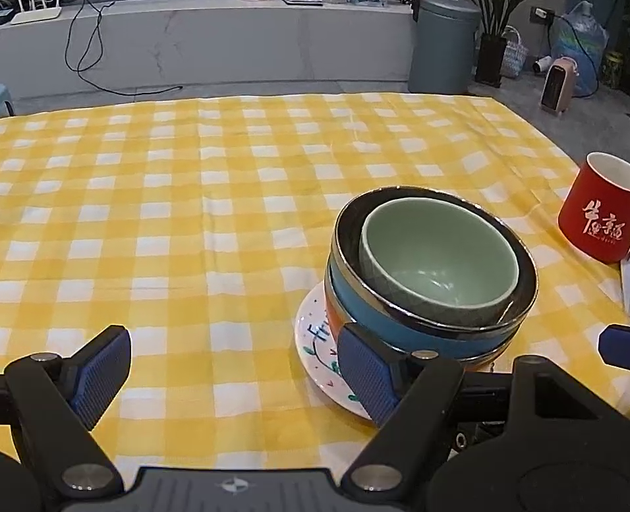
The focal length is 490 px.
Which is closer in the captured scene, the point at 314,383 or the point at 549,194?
the point at 314,383

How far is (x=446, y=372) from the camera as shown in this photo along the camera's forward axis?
9.5 centimetres

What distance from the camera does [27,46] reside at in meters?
1.495

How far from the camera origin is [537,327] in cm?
39.7

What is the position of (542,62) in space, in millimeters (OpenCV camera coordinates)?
(1222, -956, 2228)

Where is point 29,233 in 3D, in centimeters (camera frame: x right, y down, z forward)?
(-27.7, -1.8, 42.2)

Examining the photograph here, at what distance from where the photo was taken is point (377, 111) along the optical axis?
0.704 metres

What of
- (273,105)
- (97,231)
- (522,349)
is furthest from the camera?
(273,105)

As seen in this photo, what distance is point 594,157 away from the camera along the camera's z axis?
472mm

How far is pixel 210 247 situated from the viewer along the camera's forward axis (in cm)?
43.5

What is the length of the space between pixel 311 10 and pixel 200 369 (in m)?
1.703

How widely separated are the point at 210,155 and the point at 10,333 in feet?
1.047

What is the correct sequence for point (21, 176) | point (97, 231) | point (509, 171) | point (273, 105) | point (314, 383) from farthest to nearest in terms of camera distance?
1. point (273, 105)
2. point (509, 171)
3. point (21, 176)
4. point (97, 231)
5. point (314, 383)

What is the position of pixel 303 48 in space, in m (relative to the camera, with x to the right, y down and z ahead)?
(-0.027, -0.805, 1.799)

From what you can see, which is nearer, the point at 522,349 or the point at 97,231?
the point at 522,349

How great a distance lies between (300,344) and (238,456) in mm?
93

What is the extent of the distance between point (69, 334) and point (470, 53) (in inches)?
71.92

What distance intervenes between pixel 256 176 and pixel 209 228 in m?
0.104

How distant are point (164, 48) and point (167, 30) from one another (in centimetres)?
7.2

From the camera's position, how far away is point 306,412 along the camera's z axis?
0.319 m

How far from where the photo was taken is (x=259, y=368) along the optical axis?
1.124ft

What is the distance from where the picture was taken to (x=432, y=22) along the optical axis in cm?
166.6

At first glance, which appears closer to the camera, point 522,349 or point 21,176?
point 522,349
